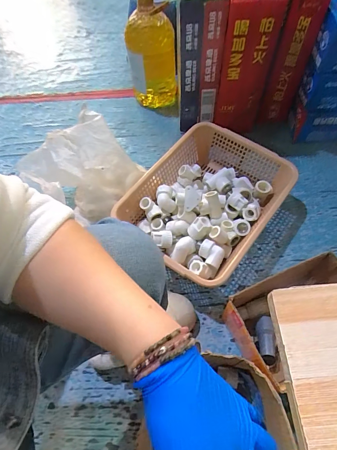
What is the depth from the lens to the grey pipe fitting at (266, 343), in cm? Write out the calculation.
Edges: (262, 315), (271, 365)
Actual size across the line of sight ≈ 11.1 cm
Size in the image = √((271 - 262)² + (365 - 315)²) = 51 px
Focal length ≈ 300 px
Distance from the camera = focal length · actual size / size in the image = 300 · 11.1 / 51 = 65.3 cm
